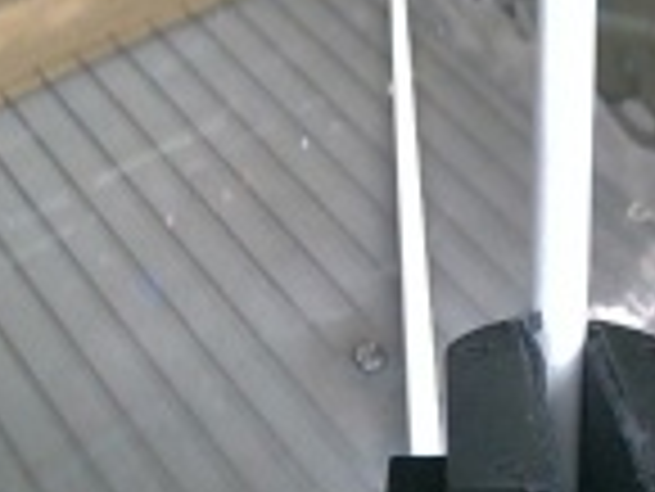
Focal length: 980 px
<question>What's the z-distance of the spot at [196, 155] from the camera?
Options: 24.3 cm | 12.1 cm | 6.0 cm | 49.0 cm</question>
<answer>24.3 cm</answer>
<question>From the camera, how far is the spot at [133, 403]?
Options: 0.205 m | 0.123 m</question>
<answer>0.205 m</answer>
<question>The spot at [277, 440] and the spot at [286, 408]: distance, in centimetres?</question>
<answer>0.7 cm</answer>
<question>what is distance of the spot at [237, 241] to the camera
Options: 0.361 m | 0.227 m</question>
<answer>0.227 m</answer>
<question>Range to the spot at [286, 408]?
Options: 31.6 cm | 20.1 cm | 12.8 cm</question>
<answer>20.1 cm</answer>
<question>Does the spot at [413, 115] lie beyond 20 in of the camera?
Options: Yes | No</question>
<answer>No</answer>
